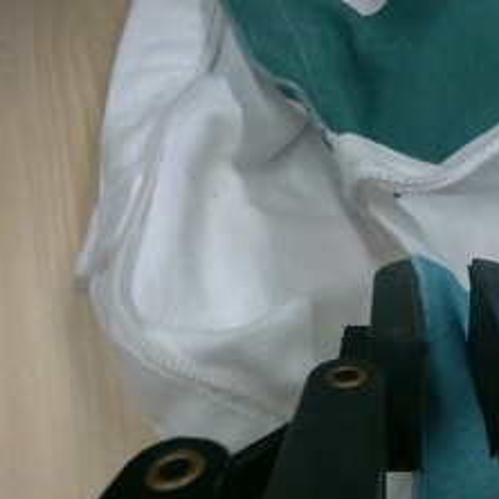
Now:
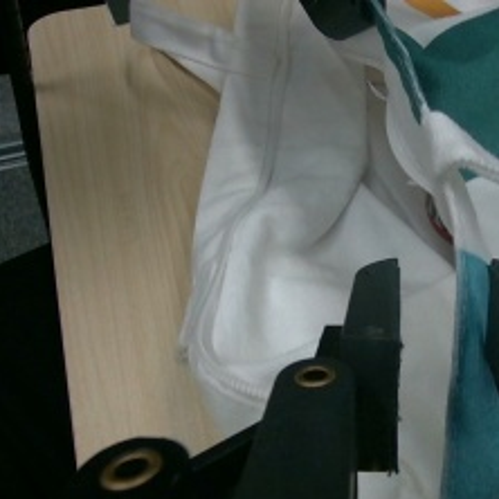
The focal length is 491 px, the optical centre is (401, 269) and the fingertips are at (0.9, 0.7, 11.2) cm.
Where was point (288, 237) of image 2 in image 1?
[239, 146]
